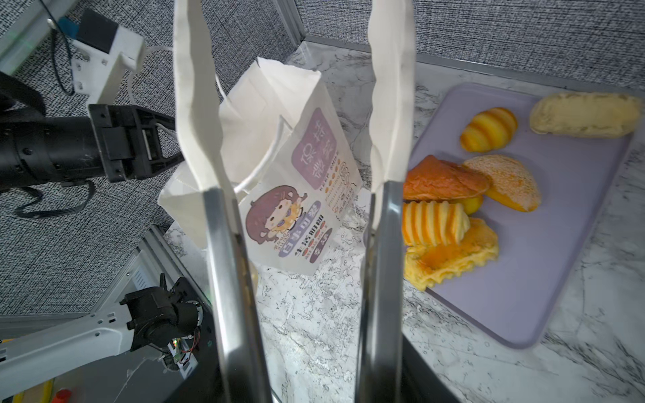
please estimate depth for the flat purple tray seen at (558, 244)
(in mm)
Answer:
329 mm from the camera.
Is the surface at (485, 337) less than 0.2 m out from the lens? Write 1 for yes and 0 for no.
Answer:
0
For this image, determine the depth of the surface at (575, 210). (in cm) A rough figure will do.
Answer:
Approximately 34 cm.
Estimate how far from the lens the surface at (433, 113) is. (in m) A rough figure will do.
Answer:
Around 0.48 m.
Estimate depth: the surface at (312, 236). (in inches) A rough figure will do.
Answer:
Close to 14 in.
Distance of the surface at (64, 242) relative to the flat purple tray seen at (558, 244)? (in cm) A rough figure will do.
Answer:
Around 97 cm.
